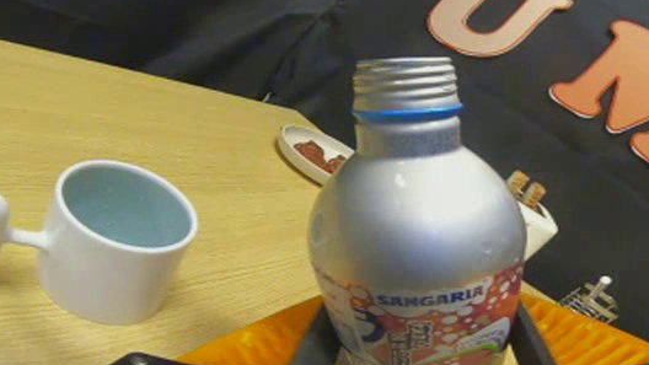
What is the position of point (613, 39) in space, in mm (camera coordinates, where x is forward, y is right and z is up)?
(640, 599, 349)

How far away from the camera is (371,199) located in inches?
3.94

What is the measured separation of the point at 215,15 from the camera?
820 mm

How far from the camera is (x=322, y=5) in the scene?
92.1 cm

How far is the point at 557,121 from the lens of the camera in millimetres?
730

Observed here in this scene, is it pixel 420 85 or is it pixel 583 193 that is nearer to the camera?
pixel 420 85

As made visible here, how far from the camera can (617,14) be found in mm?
632

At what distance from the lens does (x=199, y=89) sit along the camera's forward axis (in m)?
0.657

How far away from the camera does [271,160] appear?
1.912 ft

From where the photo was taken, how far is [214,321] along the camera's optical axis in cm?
25.1

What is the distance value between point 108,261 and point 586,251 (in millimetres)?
829

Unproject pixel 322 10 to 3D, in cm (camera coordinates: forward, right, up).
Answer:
(93.7, -2.3, 49.5)

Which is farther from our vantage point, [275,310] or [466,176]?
[275,310]

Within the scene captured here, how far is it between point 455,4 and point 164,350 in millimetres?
994

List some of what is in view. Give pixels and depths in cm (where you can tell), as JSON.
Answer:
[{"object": "bottle", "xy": [418, 253], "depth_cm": 9.3}, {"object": "bench", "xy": [10, 106]}]

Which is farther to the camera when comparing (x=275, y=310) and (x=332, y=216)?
(x=275, y=310)

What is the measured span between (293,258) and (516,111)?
2.142ft

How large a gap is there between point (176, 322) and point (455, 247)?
0.208 m
